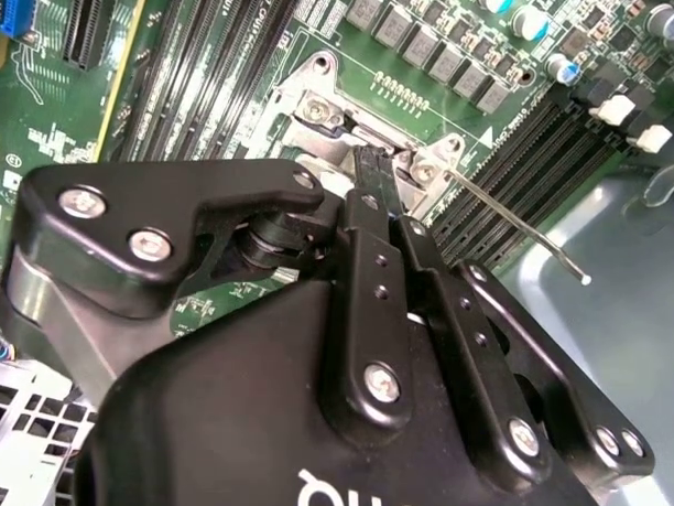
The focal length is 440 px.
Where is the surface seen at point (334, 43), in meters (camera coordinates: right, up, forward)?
(-0.001, 0.067, 0.139)

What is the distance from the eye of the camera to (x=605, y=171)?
17.1 cm

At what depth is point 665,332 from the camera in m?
0.136

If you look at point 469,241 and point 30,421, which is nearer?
point 469,241

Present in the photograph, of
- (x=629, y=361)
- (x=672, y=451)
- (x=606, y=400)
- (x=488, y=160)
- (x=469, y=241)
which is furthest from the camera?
(x=469, y=241)

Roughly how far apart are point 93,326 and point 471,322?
7.3 cm

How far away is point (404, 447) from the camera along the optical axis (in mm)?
68

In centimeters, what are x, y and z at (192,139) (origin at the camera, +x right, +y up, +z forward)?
(-5.2, 4.0, 15.5)

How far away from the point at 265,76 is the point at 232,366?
109 millimetres

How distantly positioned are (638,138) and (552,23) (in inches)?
1.92

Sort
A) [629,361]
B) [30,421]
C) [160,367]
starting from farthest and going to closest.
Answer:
[30,421], [629,361], [160,367]

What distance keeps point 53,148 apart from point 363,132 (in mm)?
114

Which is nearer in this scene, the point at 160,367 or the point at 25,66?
the point at 160,367

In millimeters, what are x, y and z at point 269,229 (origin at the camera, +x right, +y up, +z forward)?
(-18, 6, 114)

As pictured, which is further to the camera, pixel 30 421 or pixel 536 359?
pixel 30 421

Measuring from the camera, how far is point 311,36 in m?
0.137

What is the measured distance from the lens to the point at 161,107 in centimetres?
14.8

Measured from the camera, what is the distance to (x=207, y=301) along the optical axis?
20.9 cm

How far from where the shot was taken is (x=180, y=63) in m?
0.139

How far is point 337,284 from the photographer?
92 mm

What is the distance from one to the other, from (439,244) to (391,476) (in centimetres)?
13.8

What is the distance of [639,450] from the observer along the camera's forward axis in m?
0.092

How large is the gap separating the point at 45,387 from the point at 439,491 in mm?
281
